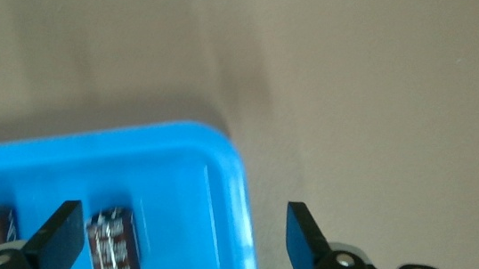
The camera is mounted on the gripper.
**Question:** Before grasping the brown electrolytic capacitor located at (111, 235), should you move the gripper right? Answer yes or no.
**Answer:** No.

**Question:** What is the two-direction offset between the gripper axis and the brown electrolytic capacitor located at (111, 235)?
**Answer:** 1.9 in to the left, 1.2 in down.

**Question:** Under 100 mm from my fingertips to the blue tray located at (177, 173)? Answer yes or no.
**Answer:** Yes.

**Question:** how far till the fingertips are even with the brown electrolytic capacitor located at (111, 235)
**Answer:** Approx. 1.6 in.

